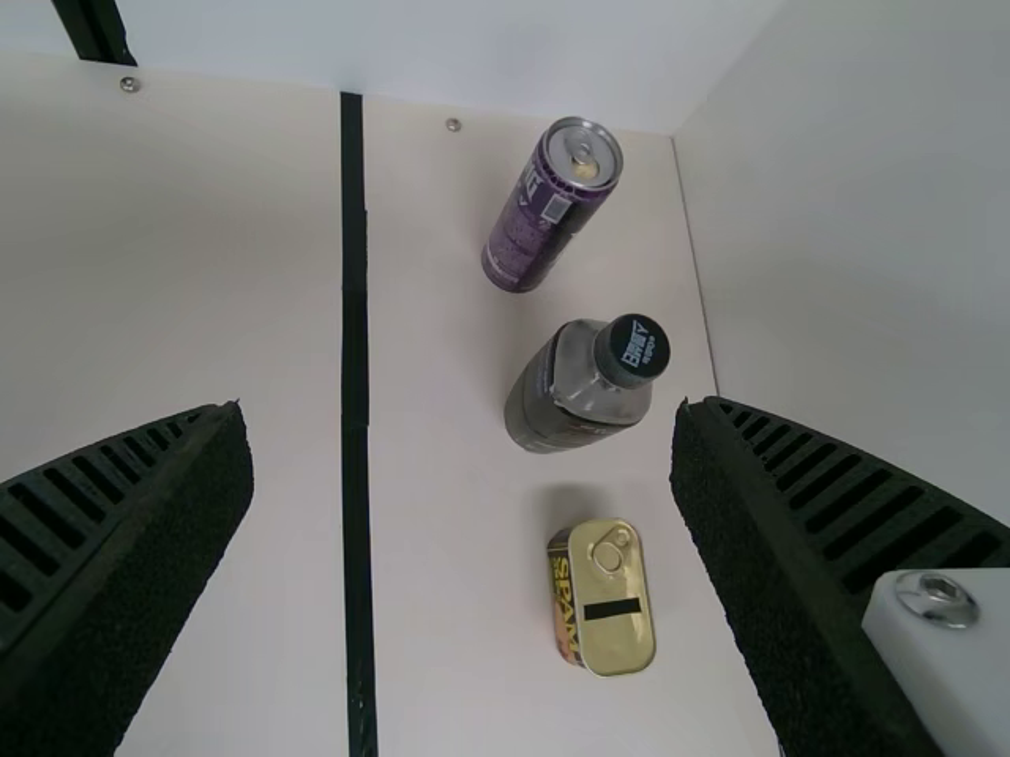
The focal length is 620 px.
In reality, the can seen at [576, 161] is 5 cm wide.
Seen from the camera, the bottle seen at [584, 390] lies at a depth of 36 cm.
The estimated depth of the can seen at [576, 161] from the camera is 39 cm.
